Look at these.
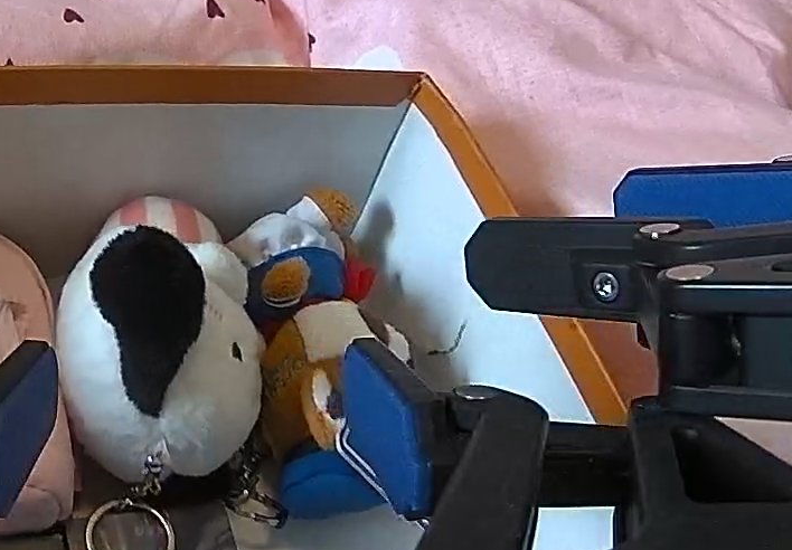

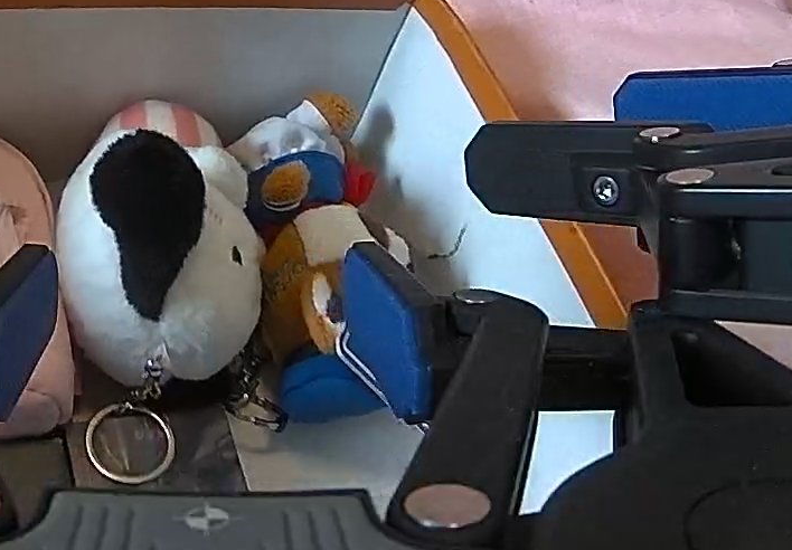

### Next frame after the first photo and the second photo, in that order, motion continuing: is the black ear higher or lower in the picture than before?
higher

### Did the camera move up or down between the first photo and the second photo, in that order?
down

